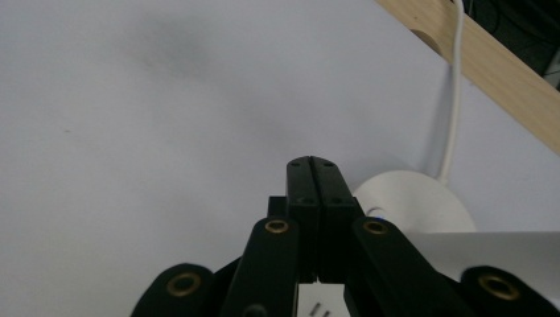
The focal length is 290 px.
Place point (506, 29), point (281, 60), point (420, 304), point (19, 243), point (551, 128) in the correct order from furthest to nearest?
1. point (506, 29)
2. point (551, 128)
3. point (281, 60)
4. point (19, 243)
5. point (420, 304)

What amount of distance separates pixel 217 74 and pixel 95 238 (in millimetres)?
129

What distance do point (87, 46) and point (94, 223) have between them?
4.65 inches

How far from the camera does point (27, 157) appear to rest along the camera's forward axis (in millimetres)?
168

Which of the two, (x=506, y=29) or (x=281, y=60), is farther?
(x=506, y=29)

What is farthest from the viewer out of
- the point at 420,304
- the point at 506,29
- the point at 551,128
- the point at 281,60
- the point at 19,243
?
the point at 506,29

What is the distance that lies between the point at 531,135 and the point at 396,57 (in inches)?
5.35

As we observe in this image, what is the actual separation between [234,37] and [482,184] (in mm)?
224

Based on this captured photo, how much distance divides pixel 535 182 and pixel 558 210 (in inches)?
1.06

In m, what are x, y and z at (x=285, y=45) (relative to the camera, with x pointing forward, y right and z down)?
(0.222, 0.005, -0.087)

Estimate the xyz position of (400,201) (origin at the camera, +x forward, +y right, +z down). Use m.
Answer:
(0.177, 0.075, 0.027)

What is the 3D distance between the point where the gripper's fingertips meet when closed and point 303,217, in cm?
3.8

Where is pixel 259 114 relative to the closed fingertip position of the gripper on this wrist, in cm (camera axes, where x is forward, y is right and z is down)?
(9.1, -2.3, -3.8)

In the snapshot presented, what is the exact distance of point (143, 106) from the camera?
189mm

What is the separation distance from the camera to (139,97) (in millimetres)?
190

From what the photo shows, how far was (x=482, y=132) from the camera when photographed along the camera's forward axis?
0.237 metres

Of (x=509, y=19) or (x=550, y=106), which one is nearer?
(x=550, y=106)

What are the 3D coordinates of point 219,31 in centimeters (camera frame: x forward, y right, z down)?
(21.4, -4.5, -9.5)

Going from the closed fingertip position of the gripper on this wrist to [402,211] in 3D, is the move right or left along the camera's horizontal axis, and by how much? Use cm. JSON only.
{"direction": "right", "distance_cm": 6.6}

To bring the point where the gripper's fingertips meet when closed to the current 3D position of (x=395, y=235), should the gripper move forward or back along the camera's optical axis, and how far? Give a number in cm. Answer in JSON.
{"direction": "back", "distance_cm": 4.5}

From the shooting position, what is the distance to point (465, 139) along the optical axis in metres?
0.233

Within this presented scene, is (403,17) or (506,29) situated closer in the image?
(403,17)

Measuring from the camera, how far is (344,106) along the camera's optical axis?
21.8cm

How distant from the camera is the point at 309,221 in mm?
76

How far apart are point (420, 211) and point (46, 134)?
0.235 m

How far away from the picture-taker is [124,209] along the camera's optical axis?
0.171m

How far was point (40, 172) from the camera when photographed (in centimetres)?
16.7
